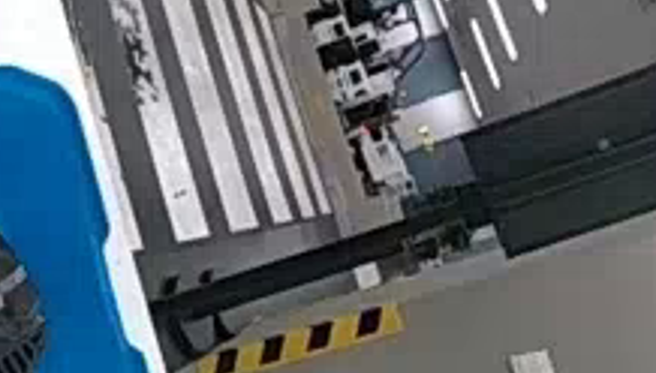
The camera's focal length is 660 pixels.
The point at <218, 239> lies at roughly 126.5 in from the camera.
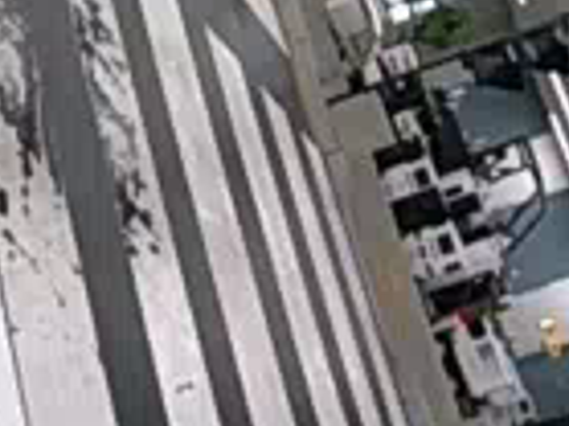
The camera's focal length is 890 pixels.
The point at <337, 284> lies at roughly 226.3 in from the camera.
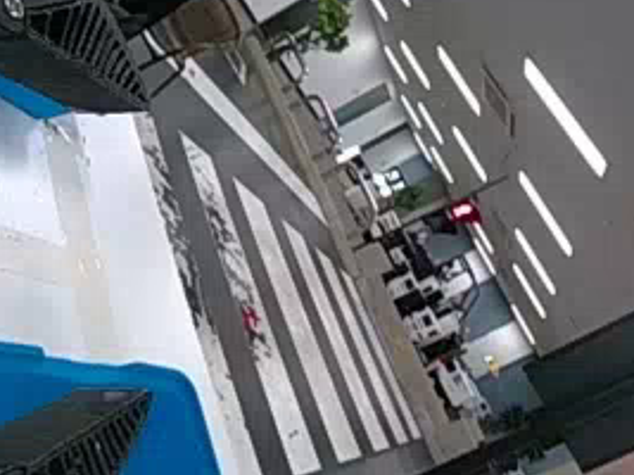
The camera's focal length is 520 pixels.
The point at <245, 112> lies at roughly 237.0 in from the camera.
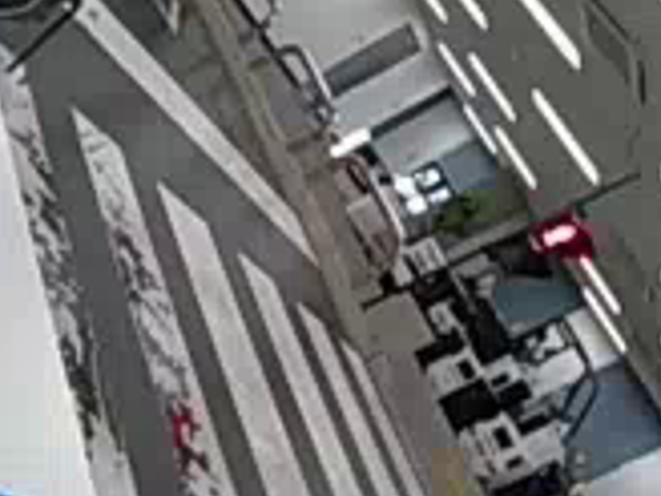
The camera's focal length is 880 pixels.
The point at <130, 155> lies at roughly 152.2 in from the camera.
